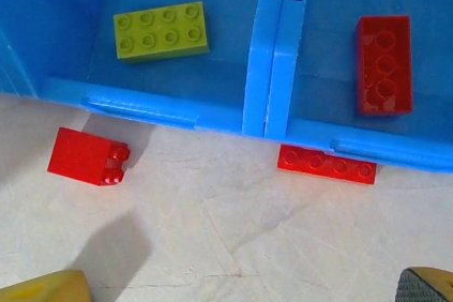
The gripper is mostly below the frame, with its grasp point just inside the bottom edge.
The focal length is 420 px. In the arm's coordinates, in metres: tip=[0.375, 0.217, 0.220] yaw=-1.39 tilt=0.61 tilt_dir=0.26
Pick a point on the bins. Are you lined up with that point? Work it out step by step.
Bins: pixel (275, 122)
Spot straight below the gripper: (260, 226)
Error right in the picture ≈ 0.011 m
Error up in the picture ≈ 0.061 m
Picture right, in the arm's axes = (cos(yaw), sin(yaw)) = (cos(-1.39), sin(-1.39)) = (0.180, -0.984)
Picture up, in the arm's axes = (-sin(yaw), cos(yaw)) = (0.984, 0.180)
Move = error right * picture right + error up * picture up = 0.011 * (0.180, -0.984) + 0.061 * (0.984, 0.180) = (0.062, 0.000) m
Target = tip + move = (0.375, 0.217) + (0.062, 0.000) = (0.437, 0.217) m
Distance to move = sqrt(0.062^2 + 0.000^2) = 0.062 m
Lined up (within 0.02 m)? 0.062 >= 0.02, so no
